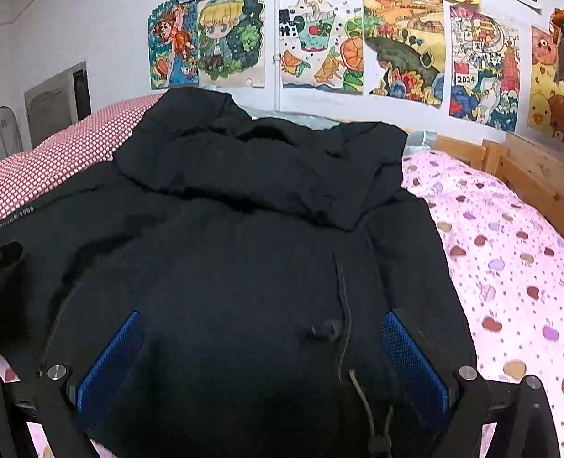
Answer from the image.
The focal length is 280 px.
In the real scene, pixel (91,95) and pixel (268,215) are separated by 1.398 m, point to point.
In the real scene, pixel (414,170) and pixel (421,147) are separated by 0.168 m, point to point.
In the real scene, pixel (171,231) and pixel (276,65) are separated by 0.780 m, point to point.
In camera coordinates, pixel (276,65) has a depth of 0.807 m.
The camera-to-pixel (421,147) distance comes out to 0.573 m.
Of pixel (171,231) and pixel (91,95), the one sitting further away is pixel (91,95).
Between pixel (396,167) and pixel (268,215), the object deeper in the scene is pixel (396,167).
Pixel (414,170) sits 0.455 m from the camera.
